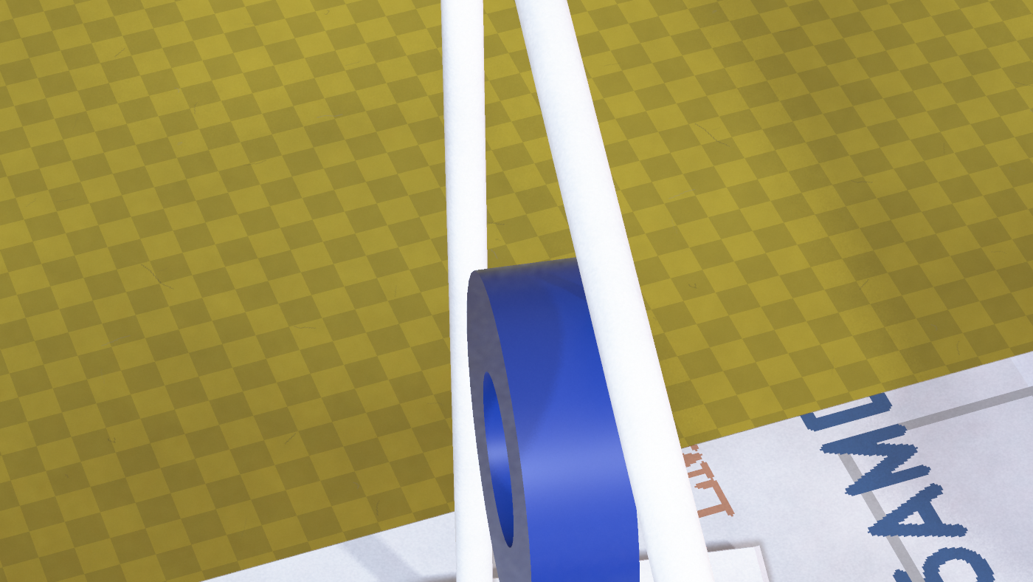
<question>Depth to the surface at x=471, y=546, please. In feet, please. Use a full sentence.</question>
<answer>Seen from the camera, the surface at x=471, y=546 lies at a depth of 3.1 ft.</answer>
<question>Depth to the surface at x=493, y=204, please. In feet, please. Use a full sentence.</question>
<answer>Seen from the camera, the surface at x=493, y=204 lies at a depth of 7.1 ft.</answer>
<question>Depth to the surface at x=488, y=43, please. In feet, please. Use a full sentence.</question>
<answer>Seen from the camera, the surface at x=488, y=43 lies at a depth of 7.5 ft.</answer>
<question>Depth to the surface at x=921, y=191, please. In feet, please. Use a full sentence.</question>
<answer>Seen from the camera, the surface at x=921, y=191 lies at a depth of 7.2 ft.</answer>
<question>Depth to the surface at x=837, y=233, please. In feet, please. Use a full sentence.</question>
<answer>Seen from the camera, the surface at x=837, y=233 lies at a depth of 7.1 ft.</answer>
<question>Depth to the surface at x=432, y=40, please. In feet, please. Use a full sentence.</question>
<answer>Seen from the camera, the surface at x=432, y=40 lies at a depth of 7.5 ft.</answer>
